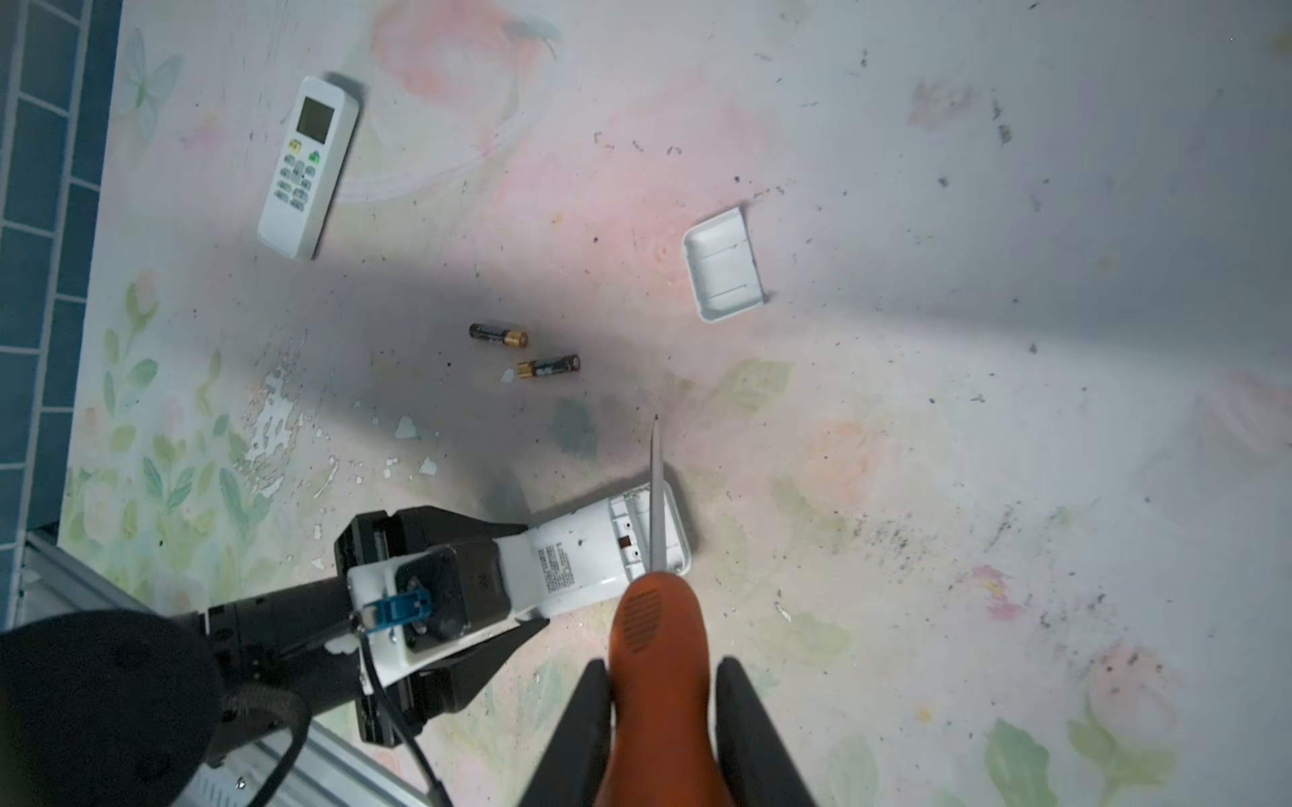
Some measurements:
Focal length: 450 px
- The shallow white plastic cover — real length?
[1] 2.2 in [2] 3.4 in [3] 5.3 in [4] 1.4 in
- 1
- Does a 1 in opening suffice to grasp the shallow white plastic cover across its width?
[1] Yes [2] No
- 2
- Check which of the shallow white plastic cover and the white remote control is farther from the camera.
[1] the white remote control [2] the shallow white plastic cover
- 1
